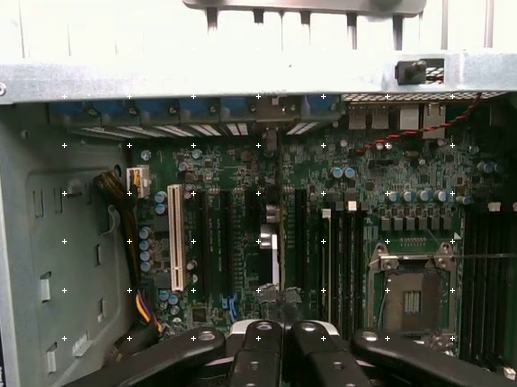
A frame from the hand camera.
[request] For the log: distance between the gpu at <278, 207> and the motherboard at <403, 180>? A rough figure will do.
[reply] 0.13 m.
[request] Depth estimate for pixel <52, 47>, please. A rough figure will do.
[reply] 0.29 m.
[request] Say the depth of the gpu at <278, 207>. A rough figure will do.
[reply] 0.23 m.
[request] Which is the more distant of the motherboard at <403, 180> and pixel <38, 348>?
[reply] The motherboard at <403, 180>.
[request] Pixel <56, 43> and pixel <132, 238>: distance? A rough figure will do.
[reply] 0.18 m.
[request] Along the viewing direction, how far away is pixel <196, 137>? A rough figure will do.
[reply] 0.29 m.
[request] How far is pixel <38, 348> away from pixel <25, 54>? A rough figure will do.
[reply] 0.25 m.
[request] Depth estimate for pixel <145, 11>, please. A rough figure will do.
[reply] 0.30 m.
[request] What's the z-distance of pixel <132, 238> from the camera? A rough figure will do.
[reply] 0.28 m.
